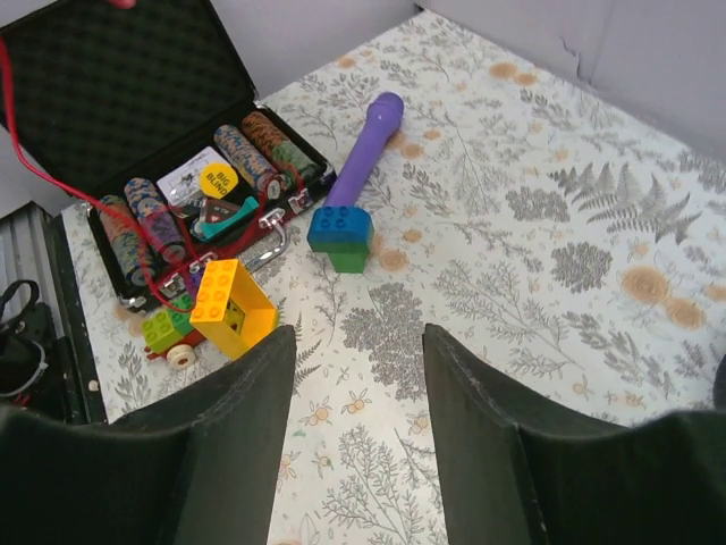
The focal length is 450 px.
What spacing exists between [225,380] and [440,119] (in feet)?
1.935

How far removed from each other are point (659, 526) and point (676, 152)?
596 millimetres

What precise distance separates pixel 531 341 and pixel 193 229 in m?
0.422

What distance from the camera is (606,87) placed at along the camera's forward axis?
575 mm

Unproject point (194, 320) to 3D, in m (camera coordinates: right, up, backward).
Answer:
(-0.144, -0.037, -0.378)

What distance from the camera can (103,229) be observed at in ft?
1.911

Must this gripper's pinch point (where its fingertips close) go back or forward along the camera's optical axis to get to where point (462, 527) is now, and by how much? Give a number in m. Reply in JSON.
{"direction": "back", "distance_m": 0.057}

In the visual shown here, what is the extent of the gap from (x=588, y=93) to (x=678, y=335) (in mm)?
353

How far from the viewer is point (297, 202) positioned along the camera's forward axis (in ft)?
1.795

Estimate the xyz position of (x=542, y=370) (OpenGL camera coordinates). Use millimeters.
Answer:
(162, -84, -400)

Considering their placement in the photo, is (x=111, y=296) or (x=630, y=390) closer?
(x=630, y=390)

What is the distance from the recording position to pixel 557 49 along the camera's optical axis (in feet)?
1.991

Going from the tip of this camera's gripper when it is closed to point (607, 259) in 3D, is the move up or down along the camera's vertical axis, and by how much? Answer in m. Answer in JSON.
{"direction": "up", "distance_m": 0.037}

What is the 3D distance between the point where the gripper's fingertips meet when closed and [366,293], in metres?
0.335

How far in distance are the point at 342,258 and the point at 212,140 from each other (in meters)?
0.313

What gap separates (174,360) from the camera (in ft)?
1.514

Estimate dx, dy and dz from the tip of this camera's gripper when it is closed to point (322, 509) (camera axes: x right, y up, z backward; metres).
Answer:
(-0.033, -0.177, -0.226)

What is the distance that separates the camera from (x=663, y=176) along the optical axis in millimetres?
488

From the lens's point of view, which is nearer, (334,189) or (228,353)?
(228,353)

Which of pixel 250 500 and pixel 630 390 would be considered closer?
pixel 250 500

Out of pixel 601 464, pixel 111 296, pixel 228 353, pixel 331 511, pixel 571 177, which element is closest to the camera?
pixel 601 464

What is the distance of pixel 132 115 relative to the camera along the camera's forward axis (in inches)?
23.67

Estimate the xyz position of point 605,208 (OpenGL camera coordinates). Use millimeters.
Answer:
(263, 75, -482)

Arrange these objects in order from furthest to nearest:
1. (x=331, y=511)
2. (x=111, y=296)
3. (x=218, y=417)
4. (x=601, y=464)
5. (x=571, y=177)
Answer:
1. (x=111, y=296)
2. (x=571, y=177)
3. (x=331, y=511)
4. (x=218, y=417)
5. (x=601, y=464)

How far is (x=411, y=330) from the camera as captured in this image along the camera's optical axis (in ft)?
1.474

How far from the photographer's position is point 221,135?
625 millimetres

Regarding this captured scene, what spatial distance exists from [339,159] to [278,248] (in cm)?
16.3
